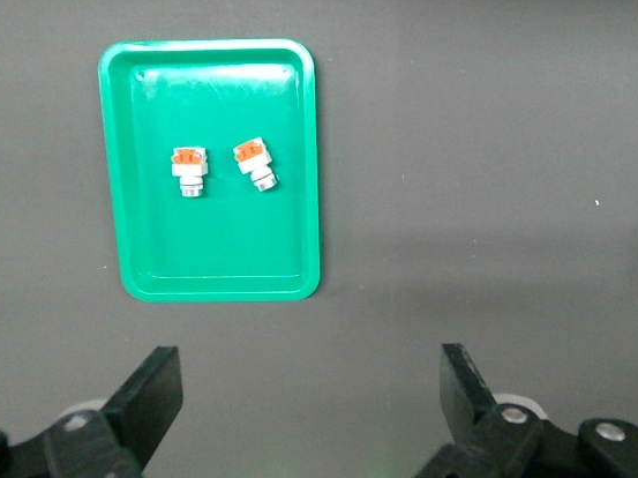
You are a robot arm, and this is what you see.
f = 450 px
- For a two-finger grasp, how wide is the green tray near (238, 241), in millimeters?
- 263 millimeters.
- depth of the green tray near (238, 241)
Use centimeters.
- 60.7 centimeters.
